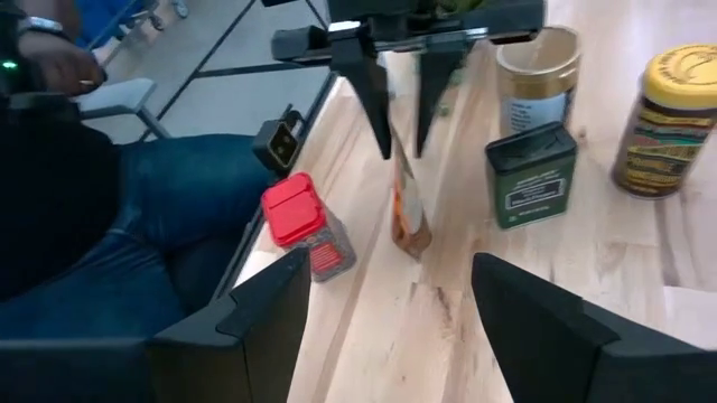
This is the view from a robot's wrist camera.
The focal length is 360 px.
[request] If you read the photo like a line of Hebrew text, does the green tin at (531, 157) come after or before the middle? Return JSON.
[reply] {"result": "before"}
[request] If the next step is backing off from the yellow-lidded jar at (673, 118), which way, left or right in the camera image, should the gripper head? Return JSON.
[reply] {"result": "left"}
